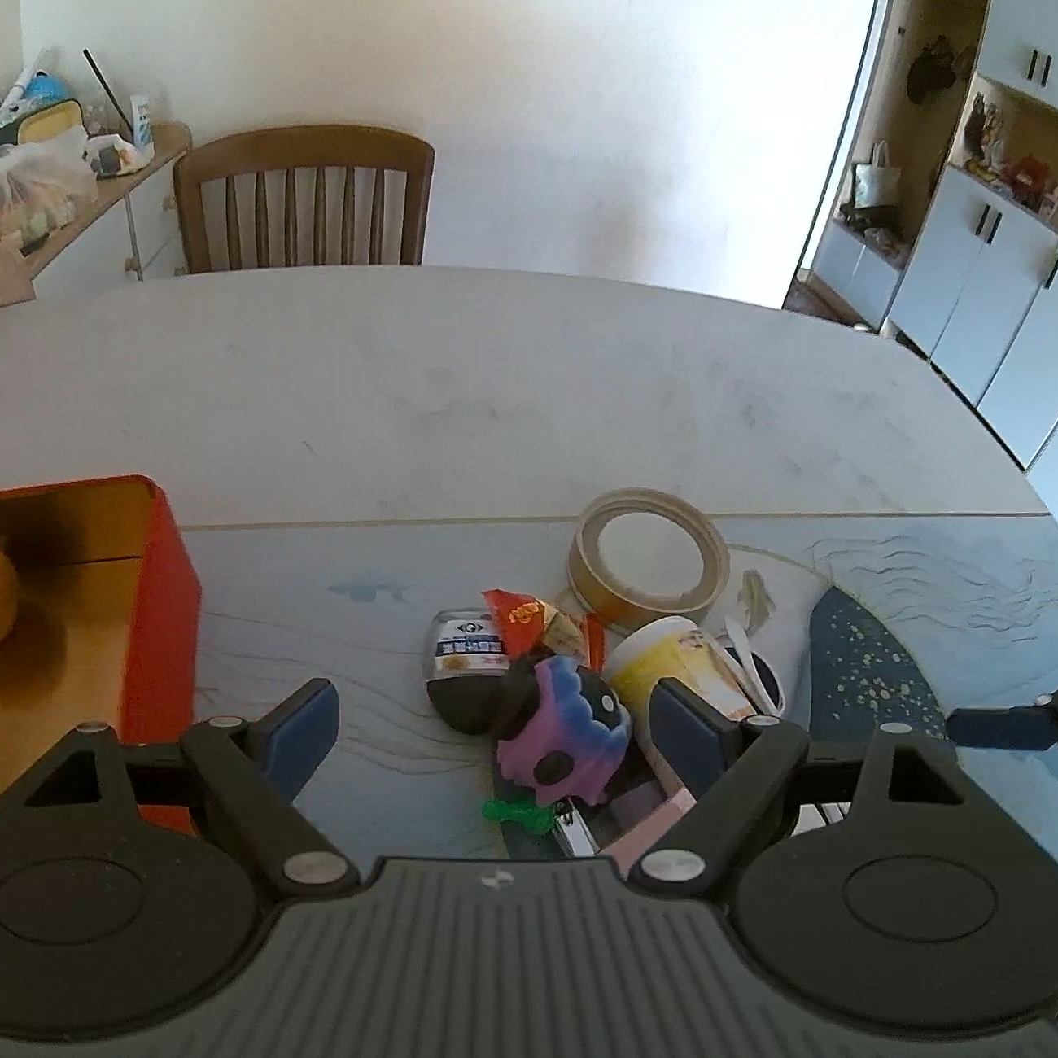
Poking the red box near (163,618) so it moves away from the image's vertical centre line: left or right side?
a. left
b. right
b. right
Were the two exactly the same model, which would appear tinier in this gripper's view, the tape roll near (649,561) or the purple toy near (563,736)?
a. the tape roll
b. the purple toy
a. the tape roll
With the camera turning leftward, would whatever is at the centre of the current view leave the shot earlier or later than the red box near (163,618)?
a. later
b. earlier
b. earlier
